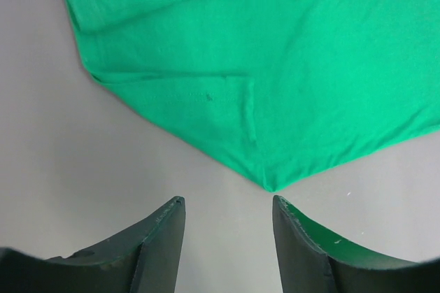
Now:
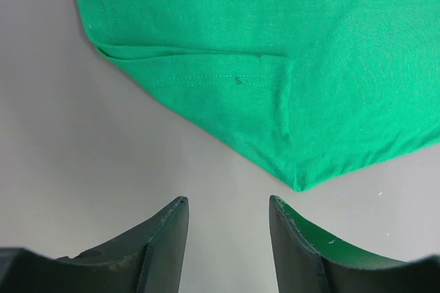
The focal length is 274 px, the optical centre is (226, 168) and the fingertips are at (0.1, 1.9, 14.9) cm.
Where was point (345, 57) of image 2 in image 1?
[299, 74]
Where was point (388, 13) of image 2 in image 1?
[330, 38]
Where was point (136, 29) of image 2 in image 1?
[123, 59]
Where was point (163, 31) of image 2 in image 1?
[144, 60]
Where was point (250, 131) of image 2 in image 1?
[221, 139]
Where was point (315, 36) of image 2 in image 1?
[271, 58]
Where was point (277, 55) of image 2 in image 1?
[239, 76]
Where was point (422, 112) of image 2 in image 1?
[374, 118]
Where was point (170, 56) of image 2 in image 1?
[150, 80]
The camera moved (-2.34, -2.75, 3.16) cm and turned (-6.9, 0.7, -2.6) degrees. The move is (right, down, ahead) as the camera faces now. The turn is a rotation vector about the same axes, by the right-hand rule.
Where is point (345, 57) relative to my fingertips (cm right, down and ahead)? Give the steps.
Same point in image 1: (299, 74)
Lens distortion: small
Without the rotation = (299, 74) rotated by (6.9, -0.7, 2.6) degrees = (304, 39)
Disparity in x = 304 - 345 = -41 px
Pixels from centre = 304 - 226 = 78 px
Depth = (focal length × move right - pixels from centre × move ahead) / disparity = (274 × (-2.34) - 78 × 3.16) / (-41) = (-641.16 - 246.48) / (-41) = -887.64 / (-41) = 21.6 cm
Right of the camera = (x - centre x) × depth / focal length = (345 - 226) × 21.6 / 274 = 9.4 cm
Down from the camera = (y - centre y) × depth / focal length = (57 - 168) × 21.6 / 274 = -8.8 cm
Offset = (right, down, depth) - fingertips = (9.4, -8.8, 21.6) - (0.1, 1.9, 14.9) = (9.3, -10.7, 6.7) cm
Would the fingertips close on that exact spot? no
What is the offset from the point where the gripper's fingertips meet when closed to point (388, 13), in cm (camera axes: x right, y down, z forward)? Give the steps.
Same point in image 1: (330, 38)
Lens distortion: small
Without the rotation = (330, 38) rotated by (6.9, -0.7, 2.6) degrees = (340, 1)
Disparity in x = 340 - 388 = -48 px
Pixels from centre = 340 - 226 = 114 px
Depth = (focal length × move right - pixels from centre × move ahead) / disparity = (274 × (-2.34) - 114 × 3.16) / (-48) = (-641.16 - 360.24) / (-48) = -1001.4 / (-48) = 20.9 cm
Right of the camera ≈ 12.6 cm
Down from the camera ≈ -12.0 cm
Offset = (right, down, depth) - fingertips = (12.6, -12.0, 20.9) - (0.1, 1.9, 14.9) = (12.5, -13.9, 6.0) cm
Would the fingertips close on that exact spot? no
